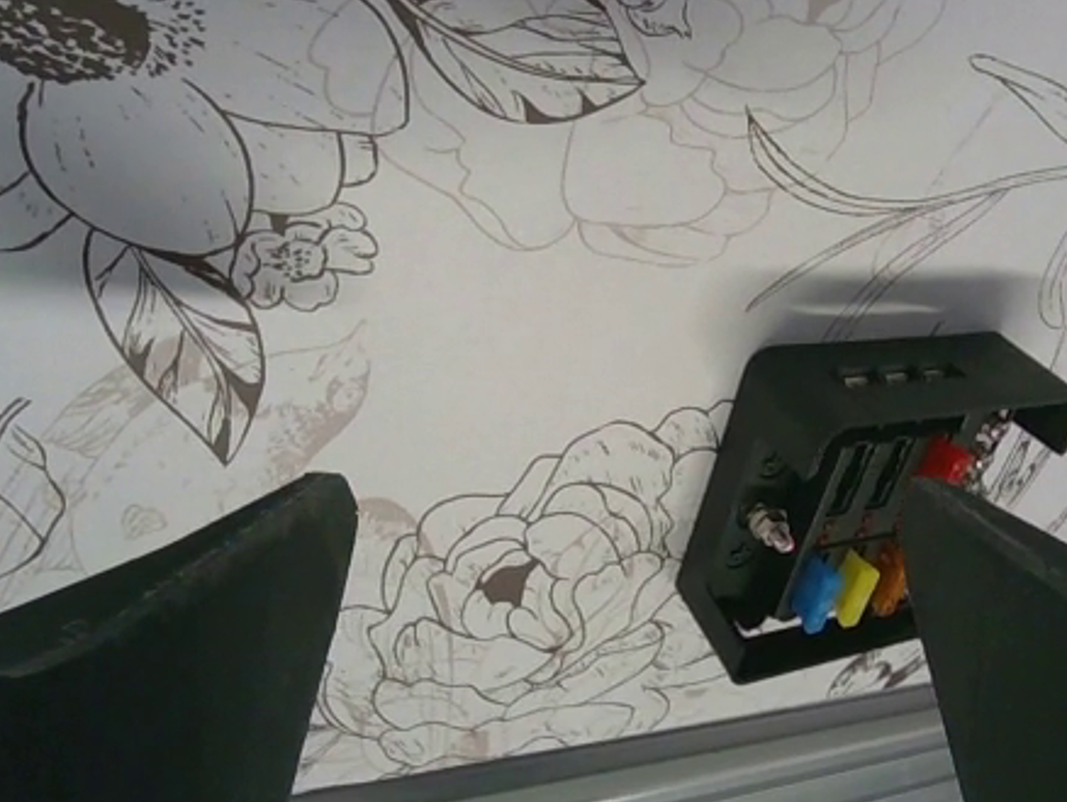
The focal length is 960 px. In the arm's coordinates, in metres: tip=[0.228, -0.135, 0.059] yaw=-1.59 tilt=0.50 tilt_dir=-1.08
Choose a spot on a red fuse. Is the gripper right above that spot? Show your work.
Red fuse: pixel (948, 454)
Spot straight below the gripper: (480, 316)
Offset right in the image: about 0.106 m
Offset up in the image: about -0.053 m
Image right, in the arm's axes = (cos(yaw), sin(yaw)) = (cos(-1.59), sin(-1.59)) = (-0.019, -1.000)
Image up, in the arm's axes = (-sin(yaw), cos(yaw)) = (1.000, -0.019)
Move = offset right * image right + offset up * image up = 0.106 * (-0.019, -1.000) + (-0.053) * (1.000, -0.019) = (-0.055, -0.105) m
Target = tip + move = (0.228, -0.135) + (-0.055, -0.105) = (0.173, -0.240) m
Distance to move = sqrt((-0.055)^2 + (-0.105)^2) = 0.119 m
Lined up (within 0.02 m)? 0.119 >= 0.02, so no
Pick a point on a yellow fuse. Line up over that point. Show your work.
Yellow fuse: pixel (861, 576)
Spot straight below the gripper: (480, 316)
Offset right in the image: about 0.084 m
Offset up in the image: about -0.084 m
Image right, in the arm's axes = (cos(yaw), sin(yaw)) = (cos(-1.59), sin(-1.59)) = (-0.019, -1.000)
Image up, in the arm's axes = (-sin(yaw), cos(yaw)) = (1.000, -0.019)
Move = offset right * image right + offset up * image up = 0.084 * (-0.019, -1.000) + (-0.084) * (1.000, -0.019) = (-0.086, -0.082) m
Target = tip + move = (0.228, -0.135) + (-0.086, -0.082) = (0.142, -0.217) m
Distance to move = sqrt((-0.086)^2 + (-0.082)^2) = 0.119 m
Lined up before the move (within 0.02 m)? 0.119 >= 0.02, so no
